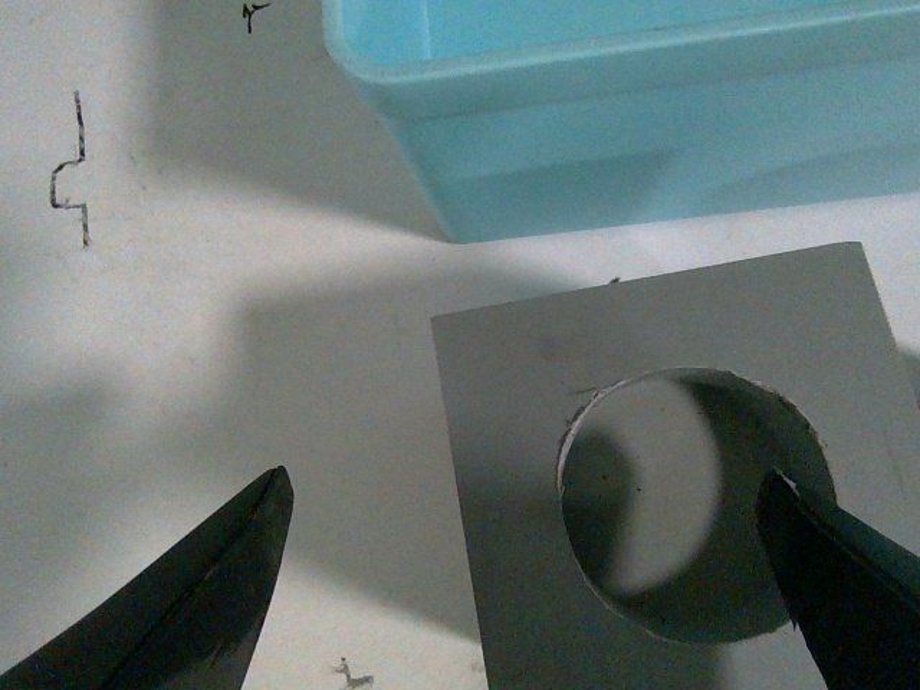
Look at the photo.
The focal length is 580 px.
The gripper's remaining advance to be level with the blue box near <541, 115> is 5.3 cm.
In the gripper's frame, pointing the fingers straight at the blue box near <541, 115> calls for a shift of 0.9 cm to the right and 5.2 cm up.
